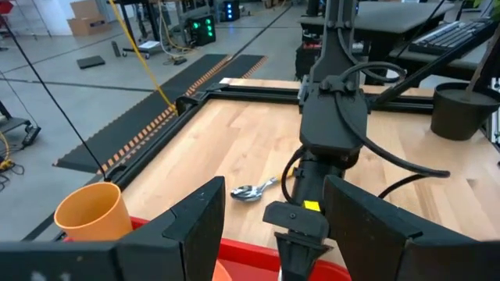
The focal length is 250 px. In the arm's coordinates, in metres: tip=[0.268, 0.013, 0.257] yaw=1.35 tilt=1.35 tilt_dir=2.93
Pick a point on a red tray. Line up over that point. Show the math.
Red tray: pixel (248, 261)
Going straight down, the gripper lands: below the picture
Offset right in the picture ≈ -0.026 m
Offset up in the picture ≈ 0.134 m
Picture right, in the arm's axes = (cos(yaw), sin(yaw)) = (cos(1.35), sin(1.35)) = (0.219, 0.976)
Picture up, in the arm's axes = (-sin(yaw), cos(yaw)) = (-0.976, 0.219)
Move = offset right * picture right + offset up * picture up = -0.026 * (0.219, 0.976) + 0.134 * (-0.976, 0.219) = (-0.136, 0.004) m
New position = tip + move = (0.268, 0.013) + (-0.136, 0.004) = (0.132, 0.017) m
Length of the move = sqrt((-0.136)^2 + 0.004^2) = 0.136 m
Lined up before moving (within 0.02 m)? 0.136 >= 0.02, so no
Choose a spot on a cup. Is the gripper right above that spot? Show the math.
Cup: pixel (98, 223)
Going straight down, the gripper lands: below the picture
Offset right in the picture ≈ -0.208 m
Offset up in the picture ≈ 0.127 m
Picture right, in the arm's axes = (cos(yaw), sin(yaw)) = (cos(1.35), sin(1.35)) = (0.219, 0.976)
Picture up, in the arm's axes = (-sin(yaw), cos(yaw)) = (-0.976, 0.219)
Move = offset right * picture right + offset up * picture up = -0.208 * (0.219, 0.976) + 0.127 * (-0.976, 0.219) = (-0.170, -0.175) m
New position = tip + move = (0.268, 0.013) + (-0.170, -0.175) = (0.098, -0.162) m
Length of the move = sqrt((-0.170)^2 + (-0.175)^2) = 0.244 m
Lined up (within 0.02 m)? 0.244 >= 0.02, so no
